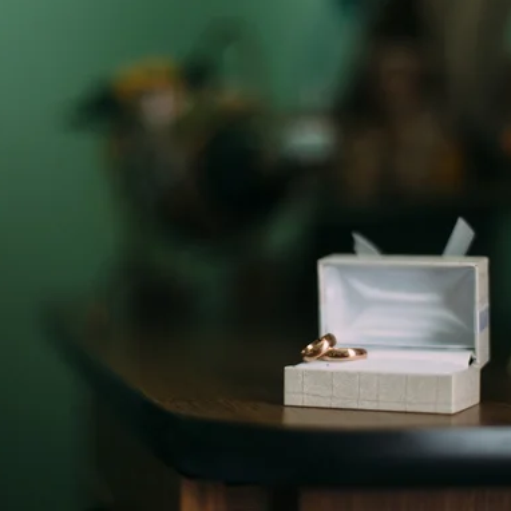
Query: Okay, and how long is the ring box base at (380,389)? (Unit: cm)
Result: 7.5 centimeters
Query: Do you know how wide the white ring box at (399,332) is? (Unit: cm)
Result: 7.9 centimeters
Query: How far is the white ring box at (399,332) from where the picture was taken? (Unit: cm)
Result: 73.3 centimeters
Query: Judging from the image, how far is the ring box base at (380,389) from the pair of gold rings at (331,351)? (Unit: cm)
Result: 3.7 centimeters
